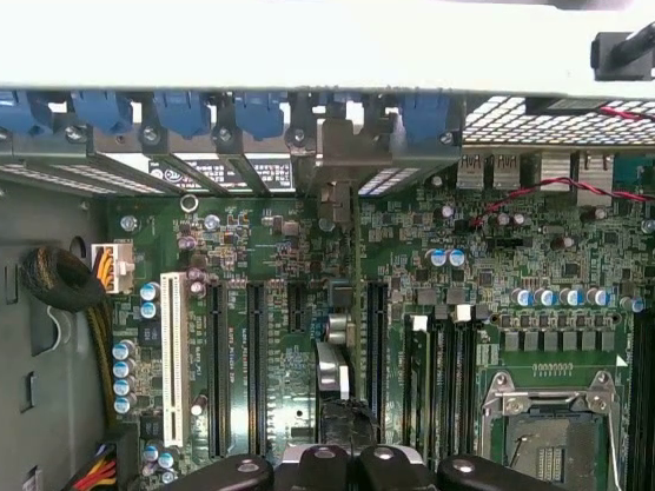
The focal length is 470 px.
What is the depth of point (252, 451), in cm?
24.0
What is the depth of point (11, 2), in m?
0.083
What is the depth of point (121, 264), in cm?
21.6
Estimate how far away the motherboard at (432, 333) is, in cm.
24.6
